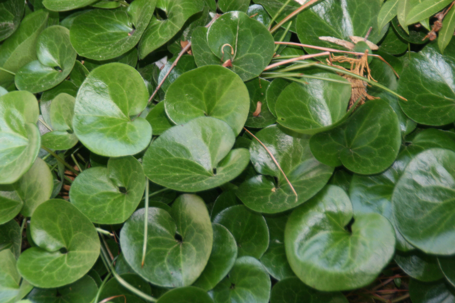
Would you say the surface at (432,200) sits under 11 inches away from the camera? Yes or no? yes
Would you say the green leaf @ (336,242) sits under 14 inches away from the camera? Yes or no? yes
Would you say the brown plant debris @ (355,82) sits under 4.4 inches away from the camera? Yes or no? no
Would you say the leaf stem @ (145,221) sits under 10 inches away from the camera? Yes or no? yes
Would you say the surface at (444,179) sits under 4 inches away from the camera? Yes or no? no
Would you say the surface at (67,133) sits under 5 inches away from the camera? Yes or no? no
